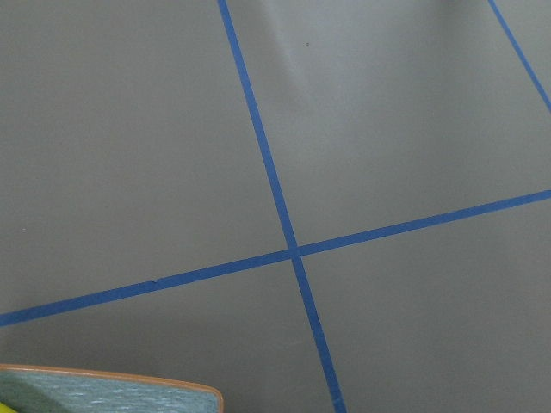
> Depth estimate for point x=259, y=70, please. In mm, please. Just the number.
466
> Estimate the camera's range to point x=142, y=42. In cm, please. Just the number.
45.0
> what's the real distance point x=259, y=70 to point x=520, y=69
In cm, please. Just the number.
36.5
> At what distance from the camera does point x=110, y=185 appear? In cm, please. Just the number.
38.8
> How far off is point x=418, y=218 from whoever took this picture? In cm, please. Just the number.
43.7
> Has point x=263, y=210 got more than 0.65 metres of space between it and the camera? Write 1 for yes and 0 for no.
0
